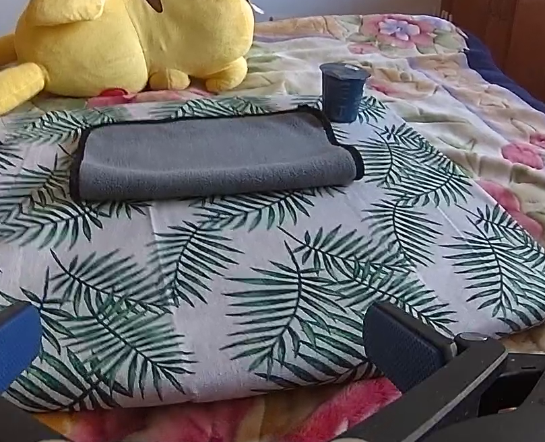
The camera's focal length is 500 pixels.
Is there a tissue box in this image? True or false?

false

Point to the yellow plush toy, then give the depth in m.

(126, 33), 0.681 metres

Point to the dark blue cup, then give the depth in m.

(343, 90), 0.620 metres

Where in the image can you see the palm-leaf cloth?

(186, 274)

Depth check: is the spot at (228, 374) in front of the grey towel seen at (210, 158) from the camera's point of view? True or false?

true

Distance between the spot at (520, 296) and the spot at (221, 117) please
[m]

roughly 0.401 metres

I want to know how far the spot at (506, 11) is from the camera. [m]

roughly 1.515 metres

